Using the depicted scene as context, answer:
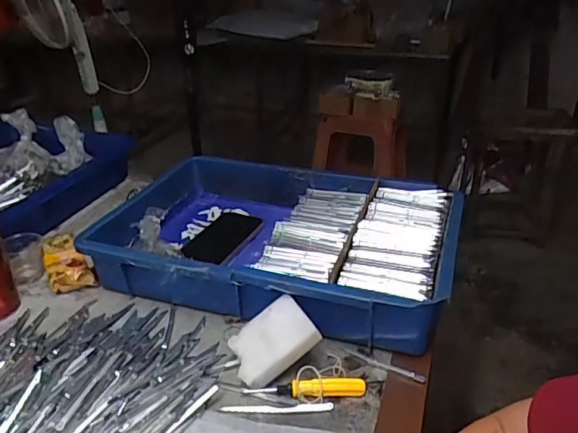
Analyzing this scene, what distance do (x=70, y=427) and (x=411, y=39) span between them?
54.53 inches

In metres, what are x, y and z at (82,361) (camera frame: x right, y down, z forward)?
(-0.200, 0.140, 0.489)

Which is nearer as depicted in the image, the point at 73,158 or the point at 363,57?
the point at 73,158

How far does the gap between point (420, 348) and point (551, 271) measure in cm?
140.2

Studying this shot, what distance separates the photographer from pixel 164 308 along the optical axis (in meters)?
0.593

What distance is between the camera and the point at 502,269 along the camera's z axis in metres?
1.629

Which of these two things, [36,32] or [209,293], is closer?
[209,293]

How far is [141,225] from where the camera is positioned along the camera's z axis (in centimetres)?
57.7

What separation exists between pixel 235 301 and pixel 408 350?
19.0cm

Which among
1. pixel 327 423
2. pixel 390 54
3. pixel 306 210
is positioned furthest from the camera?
pixel 390 54

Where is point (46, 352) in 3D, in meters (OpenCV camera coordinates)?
(-0.241, 0.135, 0.502)

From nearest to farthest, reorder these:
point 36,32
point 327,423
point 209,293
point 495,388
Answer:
point 327,423, point 209,293, point 495,388, point 36,32

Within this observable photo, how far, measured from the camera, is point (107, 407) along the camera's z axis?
445mm

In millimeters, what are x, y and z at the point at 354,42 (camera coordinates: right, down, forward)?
(196, -523, 1523)

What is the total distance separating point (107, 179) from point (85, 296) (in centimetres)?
33.6

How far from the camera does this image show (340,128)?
1646 mm

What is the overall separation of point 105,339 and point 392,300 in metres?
0.307

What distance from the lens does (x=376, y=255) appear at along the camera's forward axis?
565 mm

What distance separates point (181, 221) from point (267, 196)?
5.33 inches

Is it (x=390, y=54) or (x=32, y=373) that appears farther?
(x=390, y=54)

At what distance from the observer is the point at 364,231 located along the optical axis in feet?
1.939

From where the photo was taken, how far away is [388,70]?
1.516 metres

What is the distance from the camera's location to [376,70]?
1587 mm
